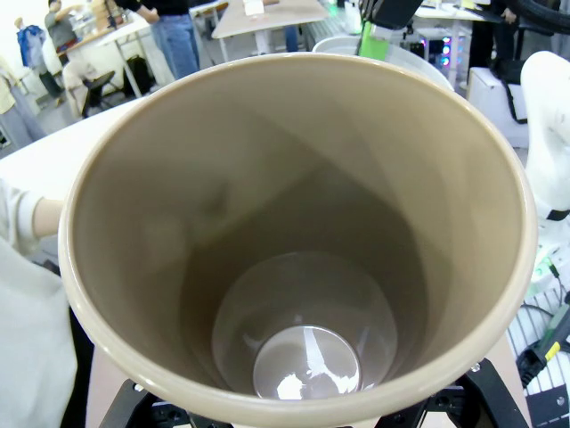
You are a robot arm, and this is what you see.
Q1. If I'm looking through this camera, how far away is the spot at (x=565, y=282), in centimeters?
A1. roughly 47.2 cm

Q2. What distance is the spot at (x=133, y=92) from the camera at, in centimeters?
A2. roughly 311.7 cm

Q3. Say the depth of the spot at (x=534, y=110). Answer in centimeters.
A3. roughly 38.1 cm

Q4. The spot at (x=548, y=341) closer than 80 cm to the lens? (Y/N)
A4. Y

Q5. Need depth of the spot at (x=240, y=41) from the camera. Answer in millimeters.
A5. roughly 3295 mm

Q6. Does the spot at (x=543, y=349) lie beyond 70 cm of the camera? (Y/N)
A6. N

